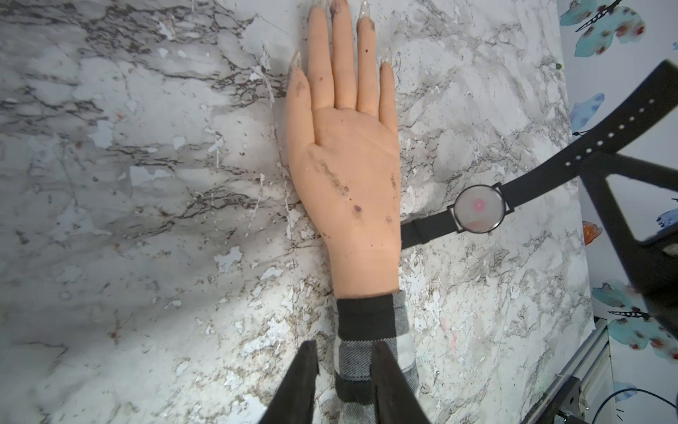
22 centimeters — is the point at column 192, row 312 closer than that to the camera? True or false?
true
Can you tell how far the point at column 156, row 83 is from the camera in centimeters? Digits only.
13
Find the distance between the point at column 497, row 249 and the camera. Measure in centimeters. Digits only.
30
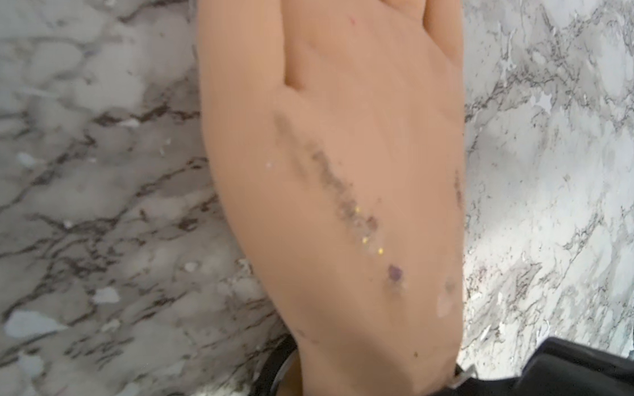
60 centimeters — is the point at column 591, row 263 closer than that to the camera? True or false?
true
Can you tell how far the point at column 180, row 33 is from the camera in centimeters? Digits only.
10
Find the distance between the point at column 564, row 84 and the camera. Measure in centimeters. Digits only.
26
